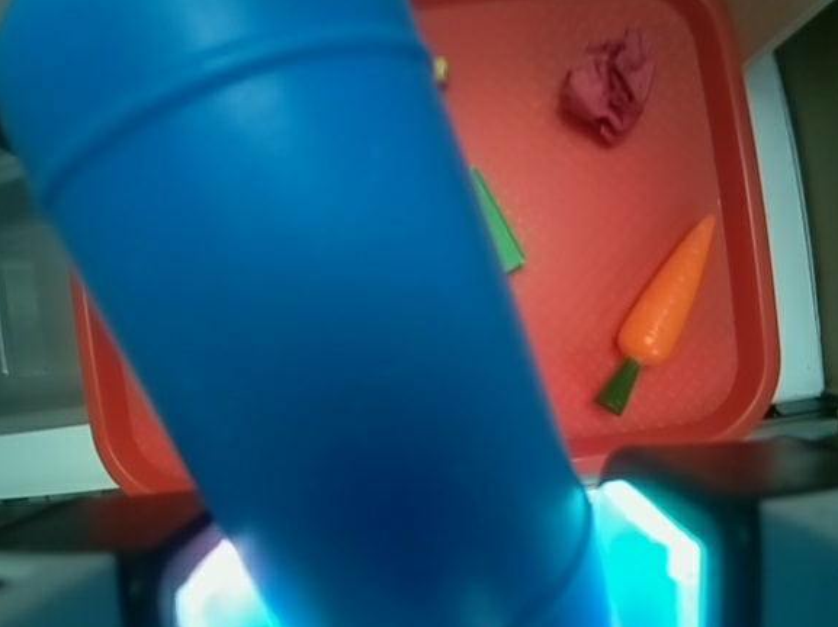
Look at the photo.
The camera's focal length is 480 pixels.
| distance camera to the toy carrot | 26.6 cm |
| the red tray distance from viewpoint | 28.4 cm |
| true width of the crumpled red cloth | 4.3 cm |
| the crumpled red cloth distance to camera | 25.0 cm |
